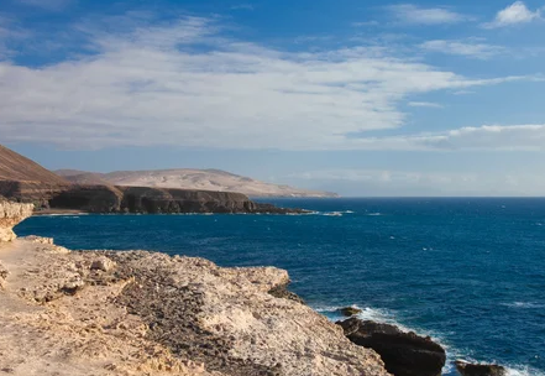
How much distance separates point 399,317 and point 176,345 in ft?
69.4

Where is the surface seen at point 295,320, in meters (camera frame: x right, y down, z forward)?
(1.14, 6.54, 26.18)

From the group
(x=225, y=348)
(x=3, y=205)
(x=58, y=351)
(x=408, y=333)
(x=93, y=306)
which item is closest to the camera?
(x=58, y=351)

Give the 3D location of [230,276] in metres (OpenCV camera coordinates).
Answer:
(-3.04, 6.37, 38.12)

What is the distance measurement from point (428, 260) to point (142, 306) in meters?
45.3

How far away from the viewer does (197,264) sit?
4045 centimetres

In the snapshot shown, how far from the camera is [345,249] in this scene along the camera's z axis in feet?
238

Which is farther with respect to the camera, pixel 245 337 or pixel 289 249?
pixel 289 249

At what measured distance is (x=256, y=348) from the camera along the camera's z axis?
2056cm

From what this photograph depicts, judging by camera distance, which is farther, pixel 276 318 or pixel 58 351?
pixel 276 318

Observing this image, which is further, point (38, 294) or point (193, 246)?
point (193, 246)

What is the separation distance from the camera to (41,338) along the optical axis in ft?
50.6

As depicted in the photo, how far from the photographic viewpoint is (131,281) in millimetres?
29631

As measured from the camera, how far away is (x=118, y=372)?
13.6 m

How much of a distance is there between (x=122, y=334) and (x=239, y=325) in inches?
221

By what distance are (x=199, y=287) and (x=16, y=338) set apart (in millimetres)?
14370

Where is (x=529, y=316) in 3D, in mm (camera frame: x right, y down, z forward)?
(17968, 8960, 37891)

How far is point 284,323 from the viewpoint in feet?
82.0

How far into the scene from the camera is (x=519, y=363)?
28775 millimetres

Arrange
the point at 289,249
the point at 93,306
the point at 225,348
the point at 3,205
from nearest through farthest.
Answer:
the point at 225,348 < the point at 93,306 < the point at 3,205 < the point at 289,249

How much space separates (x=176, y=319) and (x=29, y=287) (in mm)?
6916

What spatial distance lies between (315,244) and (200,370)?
207ft

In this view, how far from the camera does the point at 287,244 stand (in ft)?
254
